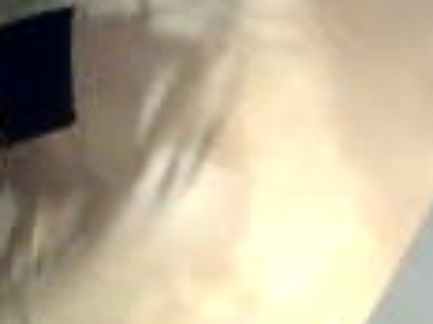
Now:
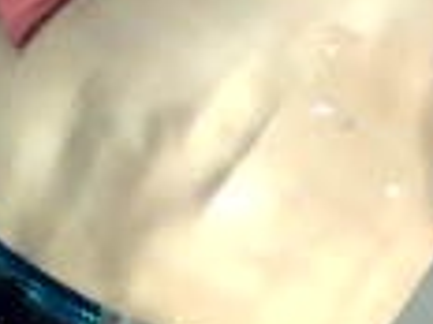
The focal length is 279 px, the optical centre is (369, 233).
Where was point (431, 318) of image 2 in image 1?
[398, 322]
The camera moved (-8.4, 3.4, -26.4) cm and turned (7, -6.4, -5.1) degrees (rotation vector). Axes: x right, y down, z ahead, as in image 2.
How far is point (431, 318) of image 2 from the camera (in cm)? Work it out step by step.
In image 1: (398, 322)
Lens distortion: small
Without the rotation = (398, 322) rotated by (-7, 6.4, 5.1) degrees = (422, 367)
Disparity in y = 367 − 318 = 49 px
Pixels from centre = 367 − 233 = 134 px
Depth = (focal length × move down − pixels from centre × move ahead) ÷ disparity = (279 × 3.4 − 134 × (-26.4)) ÷ 49 = (948.6 − (-3537.6)) ÷ 49 = 4486.2 ÷ 49 = 91.6 cm
